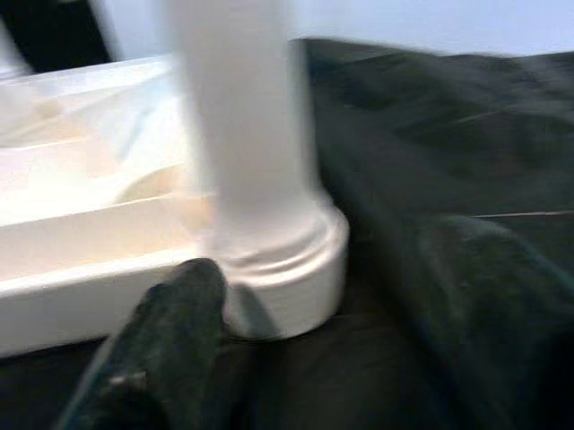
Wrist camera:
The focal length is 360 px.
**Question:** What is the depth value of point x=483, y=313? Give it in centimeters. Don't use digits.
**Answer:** Seven centimetres

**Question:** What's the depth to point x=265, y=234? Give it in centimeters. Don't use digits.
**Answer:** Eleven centimetres

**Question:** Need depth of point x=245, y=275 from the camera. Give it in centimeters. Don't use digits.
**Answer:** Eleven centimetres

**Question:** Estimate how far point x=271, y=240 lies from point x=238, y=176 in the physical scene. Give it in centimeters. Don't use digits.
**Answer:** Two centimetres

